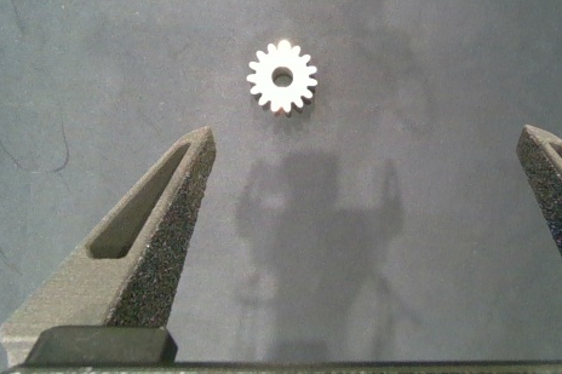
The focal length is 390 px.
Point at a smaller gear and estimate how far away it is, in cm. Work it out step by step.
Location: (280, 64)
Opposite edges: (266, 53), (302, 106)
Size in pixels = √((302 - 266)² + (106 - 53)²) = 64 px
Actual size ≈ 4.6 cm
Distance = focal length · actual size / size in pixels = 390 · 4.6 / 64 = 28.0 cm
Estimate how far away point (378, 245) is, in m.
0.323
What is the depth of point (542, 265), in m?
0.339
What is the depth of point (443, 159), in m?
0.327
